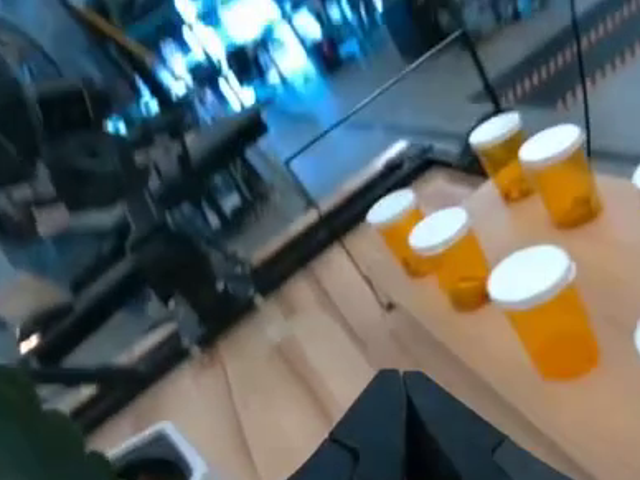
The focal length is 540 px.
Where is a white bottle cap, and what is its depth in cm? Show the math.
Position in the image: (500, 124)
Edge pixels: (470, 144), (519, 117)
Size in pixels = sqrt((519 - 470)**2 + (144 - 117)**2) = 56 px
Physical size ~ 4.6 cm
Depth = focal length * physical size / size in pixels = 540 * 4.6 / 56 = 44.4 cm
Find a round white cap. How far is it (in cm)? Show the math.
Position in the image: (442, 228)
Edge pixels: (413, 248), (465, 213)
Size in pixels = sqrt((465 - 413)**2 + (248 - 213)**2) = 63 px
Physical size ~ 4.4 cm
Depth = focal length * physical size / size in pixels = 540 * 4.4 / 63 = 37.7 cm
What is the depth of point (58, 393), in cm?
80.1
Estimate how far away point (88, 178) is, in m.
0.45
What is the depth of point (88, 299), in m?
0.93
